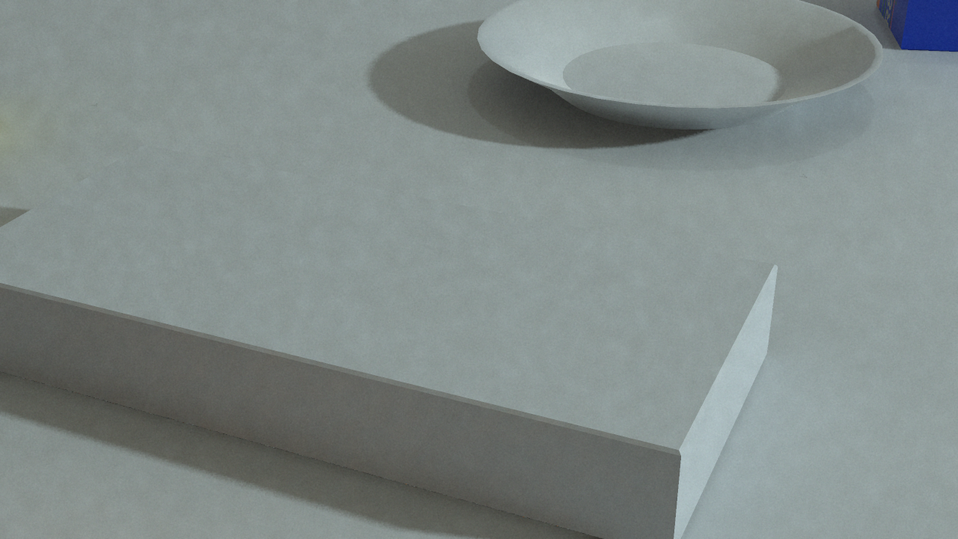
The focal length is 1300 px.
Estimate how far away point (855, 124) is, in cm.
52.2
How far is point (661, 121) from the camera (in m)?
0.51
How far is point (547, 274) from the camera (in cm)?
34.6
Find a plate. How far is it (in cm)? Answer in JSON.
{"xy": [681, 56], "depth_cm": 58.4}
